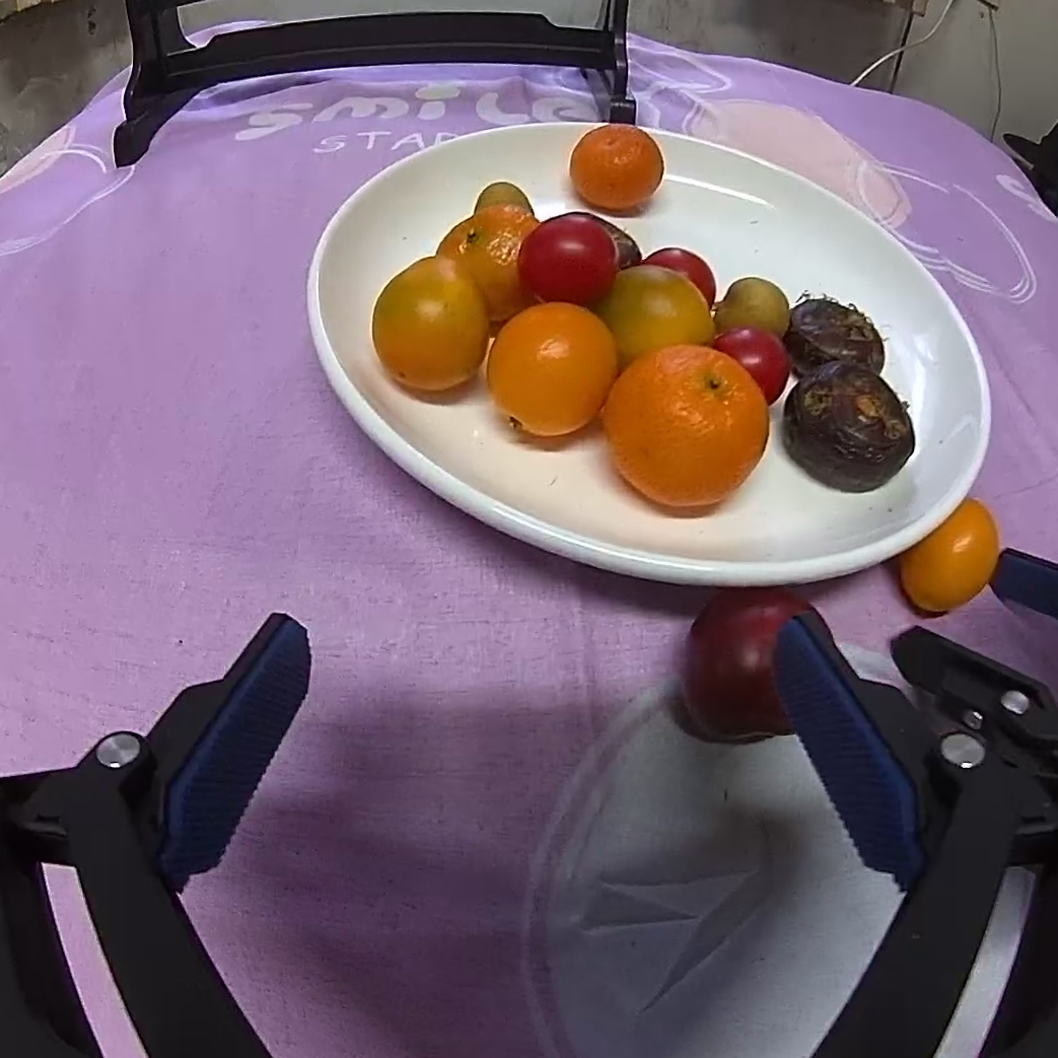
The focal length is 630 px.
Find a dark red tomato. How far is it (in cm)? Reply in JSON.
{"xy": [568, 261], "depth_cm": 17.7}
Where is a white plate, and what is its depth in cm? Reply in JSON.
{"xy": [749, 215], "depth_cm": 28.9}
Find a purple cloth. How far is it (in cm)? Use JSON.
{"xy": [89, 425], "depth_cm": 18.4}
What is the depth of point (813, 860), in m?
0.123
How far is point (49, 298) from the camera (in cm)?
22.4
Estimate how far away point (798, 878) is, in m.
0.120
